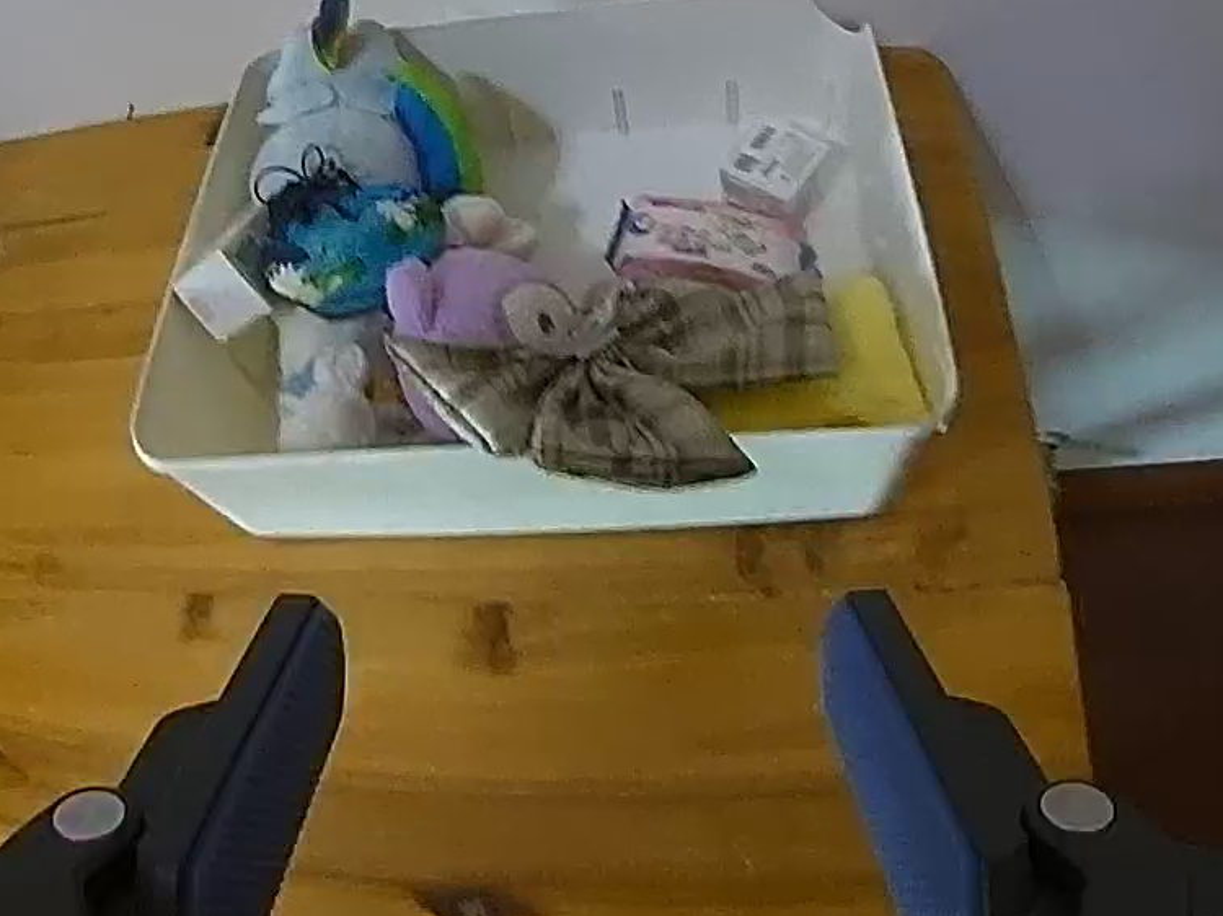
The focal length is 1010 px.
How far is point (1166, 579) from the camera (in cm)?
102.6
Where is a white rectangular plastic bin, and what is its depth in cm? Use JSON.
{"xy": [602, 101], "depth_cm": 52.2}
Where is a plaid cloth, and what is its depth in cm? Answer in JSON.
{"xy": [612, 411], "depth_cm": 34.6}
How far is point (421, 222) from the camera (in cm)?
41.2
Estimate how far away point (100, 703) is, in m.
0.41
